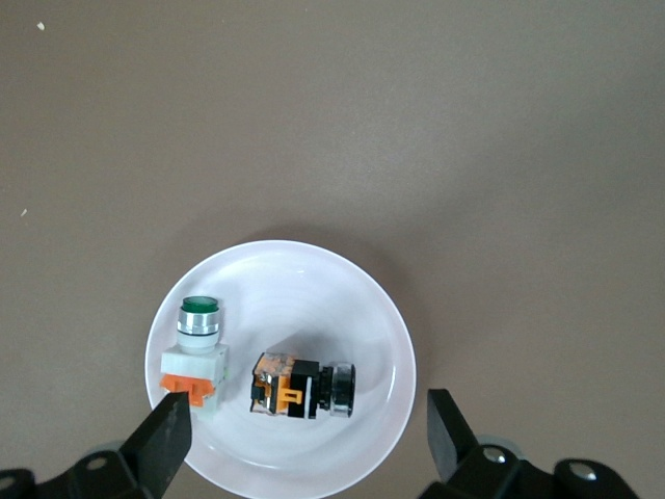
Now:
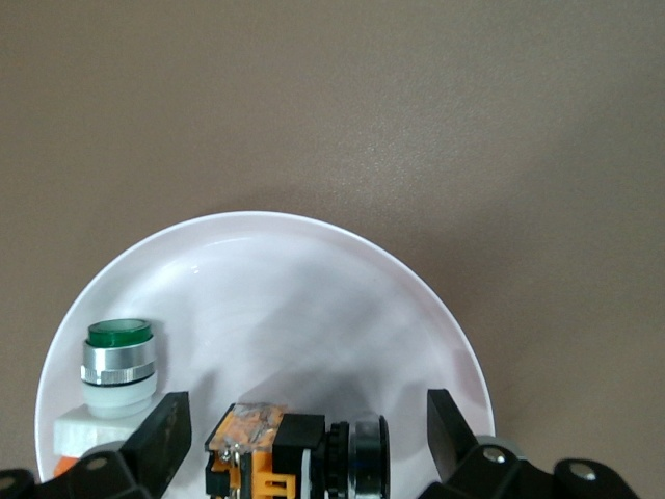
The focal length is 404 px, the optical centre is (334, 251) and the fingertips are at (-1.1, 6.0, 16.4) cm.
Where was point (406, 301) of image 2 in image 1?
[372, 299]
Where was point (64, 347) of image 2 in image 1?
[167, 309]
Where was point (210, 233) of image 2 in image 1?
[257, 250]
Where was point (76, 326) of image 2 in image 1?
[174, 298]
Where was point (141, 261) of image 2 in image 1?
[215, 263]
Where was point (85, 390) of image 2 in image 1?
[180, 336]
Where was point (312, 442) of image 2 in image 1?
[312, 374]
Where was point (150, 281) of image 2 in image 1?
[217, 274]
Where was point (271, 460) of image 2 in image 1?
[289, 381]
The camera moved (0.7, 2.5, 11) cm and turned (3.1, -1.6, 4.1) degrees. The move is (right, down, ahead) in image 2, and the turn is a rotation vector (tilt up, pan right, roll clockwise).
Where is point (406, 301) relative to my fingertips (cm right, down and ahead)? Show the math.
Match in image 1: (372, 299)
Lens distortion: small
Corrected for the turn = (372, 299) rotated by (-3.1, 1.6, -4.1) degrees = (388, 318)
Disparity in x = 388 - 406 = -18 px
Pixels from centre = 388 - 334 = 54 px
Depth = (focal length · move right - pixels from centre · move ahead) / disparity = (404 · 0.7 - 54 · 11) / (-18) = (282.8 - 594) / (-18) = -311.2 / (-18) = 17.3 cm
Right of the camera = (x - centre x) · depth / focal length = (406 - 334) · 17.3 / 404 = 3.1 cm
Down from the camera = (y - centre y) · depth / focal length = (301 - 251) · 17.3 / 404 = 2.1 cm
Offset = (right, down, depth) - fingertips = (3.1, 2.1, 17.3) - (-1.1, 6.0, 16.4) = (4.2, -3.9, 0.9) cm
Between the fingers? no
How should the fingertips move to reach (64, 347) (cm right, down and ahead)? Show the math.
Match in image 1: (167, 309)
Lens distortion: small
Corrected for the turn = (167, 309) rotated by (-3.1, 1.6, -4.1) degrees = (184, 342)
Disparity in x = 184 - 64 = 120 px
Pixels from centre = 184 - 334 = -150 px
Depth = (focal length · move right - pixels from centre · move ahead) / disparity = (404 · 0.7 - (-150) · 11) / 120 = (282.8 - (-1650)) / 120 = 1932.8 / 120 = 16.1 cm
Right of the camera ≈ -10.9 cm
Down from the camera ≈ 3.9 cm
Offset = (right, down, depth) - fingertips = (-10.9, 3.9, 16.1) - (-1.1, 6.0, 16.4) = (-9.8, -2.1, -0.3) cm
Between the fingers? no
